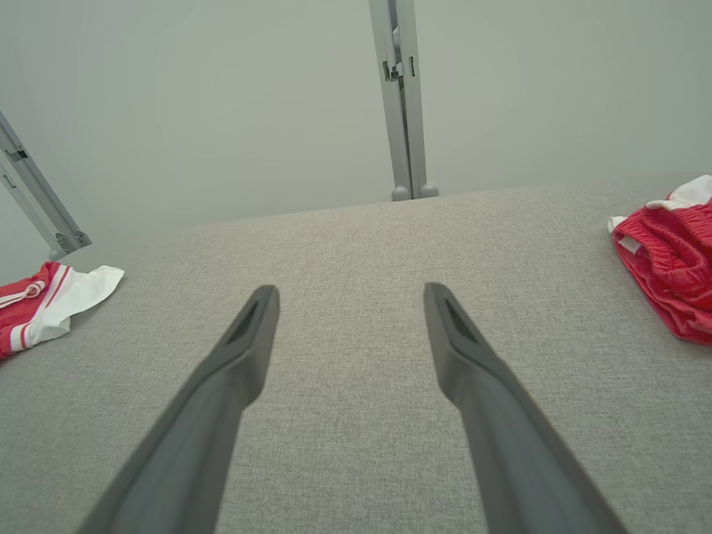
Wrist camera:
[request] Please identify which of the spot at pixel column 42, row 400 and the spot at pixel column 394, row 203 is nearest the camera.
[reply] The spot at pixel column 42, row 400.
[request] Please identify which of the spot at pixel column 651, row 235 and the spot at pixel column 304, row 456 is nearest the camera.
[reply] The spot at pixel column 304, row 456.
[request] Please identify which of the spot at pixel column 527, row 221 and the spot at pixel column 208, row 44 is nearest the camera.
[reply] The spot at pixel column 527, row 221.
